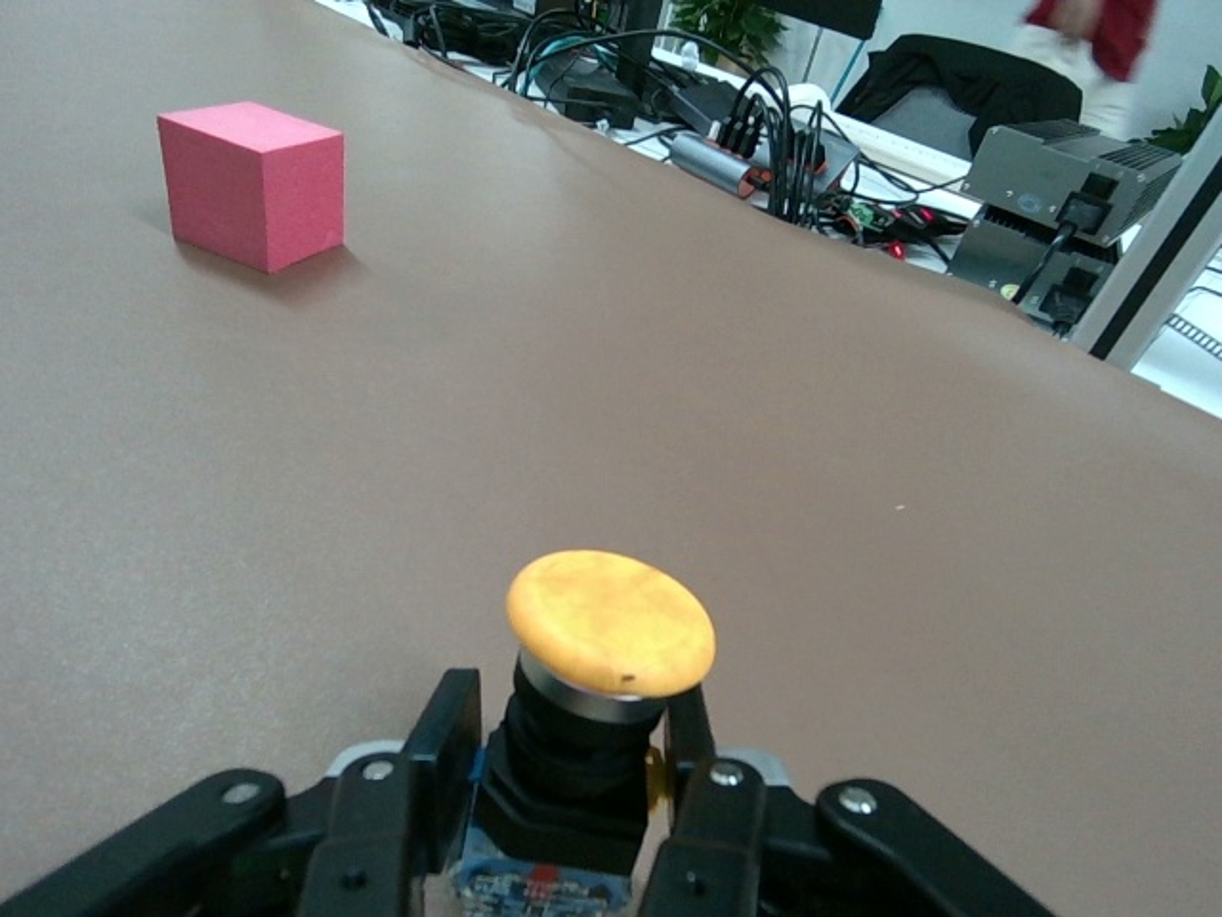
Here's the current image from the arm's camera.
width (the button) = 1.4 in
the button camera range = 4.9 in
